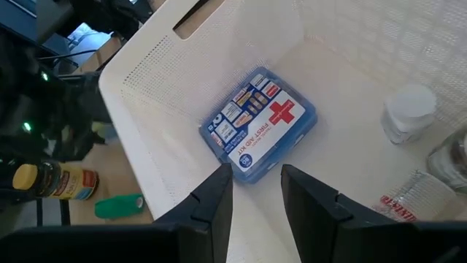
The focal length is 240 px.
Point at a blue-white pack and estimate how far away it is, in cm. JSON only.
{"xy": [255, 128], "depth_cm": 35.8}
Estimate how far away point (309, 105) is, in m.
0.34
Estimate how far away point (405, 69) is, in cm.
28.4
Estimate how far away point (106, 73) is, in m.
0.27
